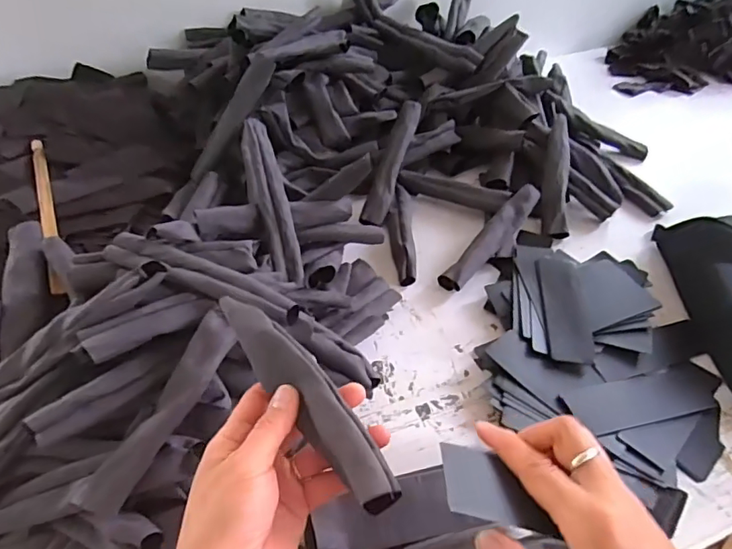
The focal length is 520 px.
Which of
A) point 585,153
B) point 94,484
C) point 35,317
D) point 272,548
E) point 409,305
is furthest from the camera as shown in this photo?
point 585,153

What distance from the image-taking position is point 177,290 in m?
0.473

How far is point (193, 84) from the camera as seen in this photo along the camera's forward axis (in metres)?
0.734

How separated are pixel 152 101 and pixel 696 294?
0.807 m

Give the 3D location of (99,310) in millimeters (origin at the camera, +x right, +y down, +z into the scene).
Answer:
(-227, 30, 437)

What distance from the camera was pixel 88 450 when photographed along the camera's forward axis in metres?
0.421

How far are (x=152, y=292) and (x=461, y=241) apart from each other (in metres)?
0.374

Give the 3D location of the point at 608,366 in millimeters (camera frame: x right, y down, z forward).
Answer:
(246, 94, 524)

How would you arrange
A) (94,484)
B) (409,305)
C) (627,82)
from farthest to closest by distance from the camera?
(627,82) → (409,305) → (94,484)

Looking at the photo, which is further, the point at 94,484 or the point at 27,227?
the point at 27,227

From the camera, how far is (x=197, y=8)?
2.898 feet

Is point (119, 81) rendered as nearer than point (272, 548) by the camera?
No

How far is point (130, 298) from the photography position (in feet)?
1.460

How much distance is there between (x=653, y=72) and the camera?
101.9cm

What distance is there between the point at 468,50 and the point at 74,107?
0.581 m

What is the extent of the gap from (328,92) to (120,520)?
0.601 m

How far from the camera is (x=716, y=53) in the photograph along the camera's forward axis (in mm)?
1020

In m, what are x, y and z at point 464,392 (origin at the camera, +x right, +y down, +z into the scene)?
(0.099, 0.118, 0.517)

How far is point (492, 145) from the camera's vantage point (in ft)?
2.436

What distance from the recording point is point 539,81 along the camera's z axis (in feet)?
2.572

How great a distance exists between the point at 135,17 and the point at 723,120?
1.053 metres

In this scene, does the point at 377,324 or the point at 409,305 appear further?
the point at 409,305

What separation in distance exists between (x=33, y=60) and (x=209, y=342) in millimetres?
683
